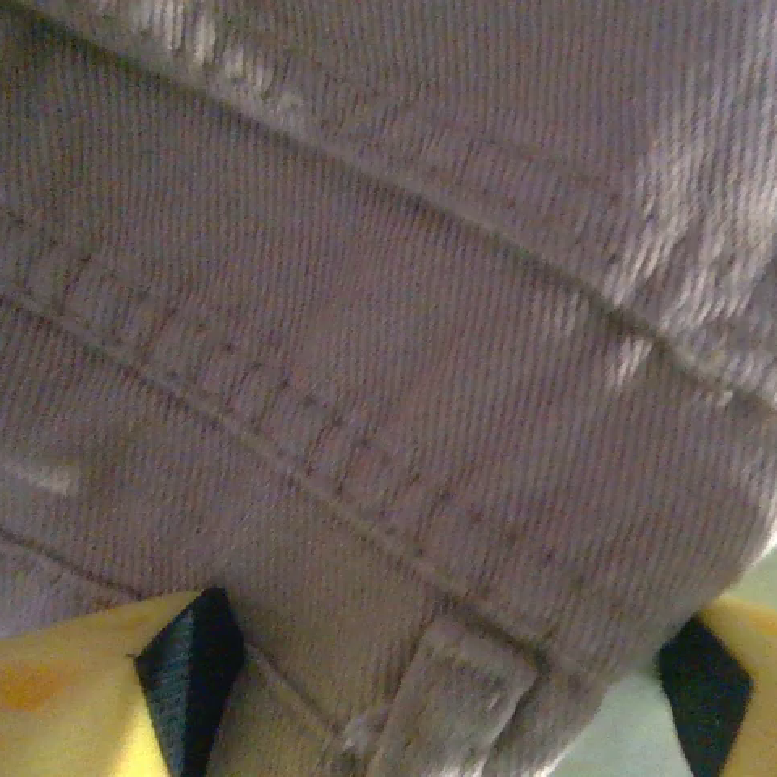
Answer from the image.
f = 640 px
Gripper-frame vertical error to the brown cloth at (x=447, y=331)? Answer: 0.037 m up
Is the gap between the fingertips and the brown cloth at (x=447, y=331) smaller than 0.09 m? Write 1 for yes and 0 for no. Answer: 1
